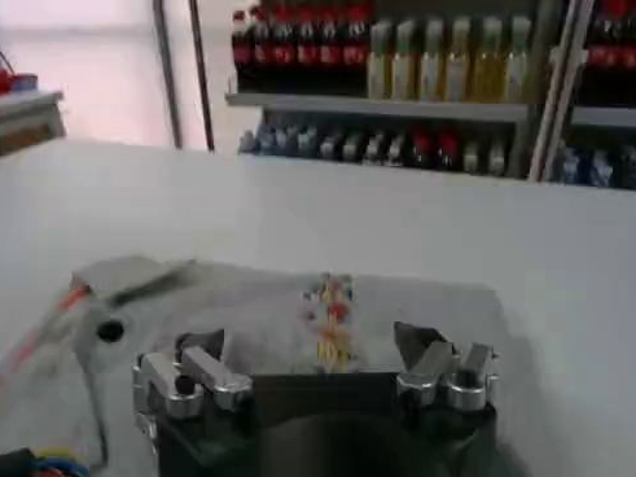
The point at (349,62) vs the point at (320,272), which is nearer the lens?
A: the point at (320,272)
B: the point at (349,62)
A
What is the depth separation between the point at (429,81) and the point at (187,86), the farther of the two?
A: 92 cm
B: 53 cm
A
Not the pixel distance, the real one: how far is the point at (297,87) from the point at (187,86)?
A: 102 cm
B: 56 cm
A
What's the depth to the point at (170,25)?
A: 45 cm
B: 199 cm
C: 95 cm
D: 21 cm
B
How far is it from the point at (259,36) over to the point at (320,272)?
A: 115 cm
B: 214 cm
A
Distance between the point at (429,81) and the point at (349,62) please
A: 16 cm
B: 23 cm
B
